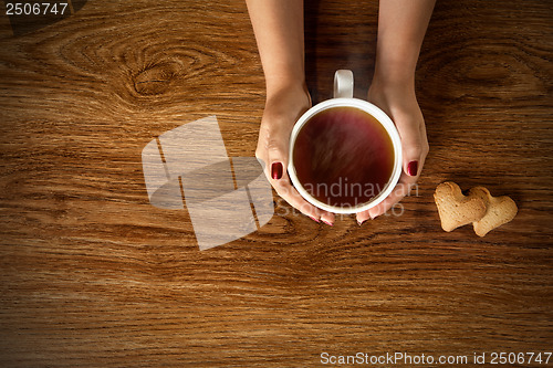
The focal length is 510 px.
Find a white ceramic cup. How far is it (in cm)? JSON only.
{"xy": [364, 106], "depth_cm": 50.9}
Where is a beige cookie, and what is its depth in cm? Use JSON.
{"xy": [457, 206], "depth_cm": 56.7}
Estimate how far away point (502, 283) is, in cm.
59.3
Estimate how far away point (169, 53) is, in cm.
61.5
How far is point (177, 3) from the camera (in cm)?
61.7
